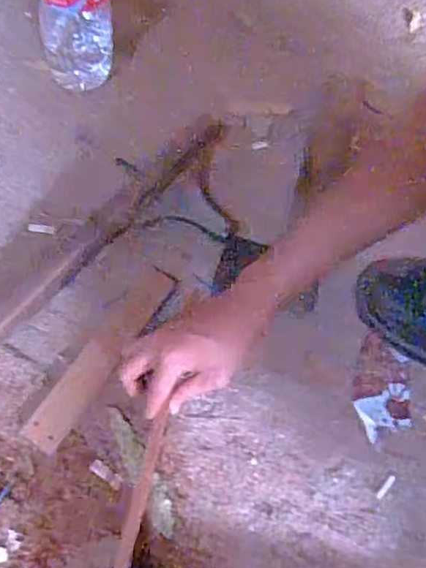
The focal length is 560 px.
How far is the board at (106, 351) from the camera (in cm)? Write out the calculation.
Edge pixels: (164, 272), (28, 444)
True size ~ 22.5 cm
Apparent size = sqrt((164 - 28)**2 + (444 - 272)**2) = 219 px
Depth = focal length * true size / apparent size = 560 * 22.5 / 219 = 57.5 cm
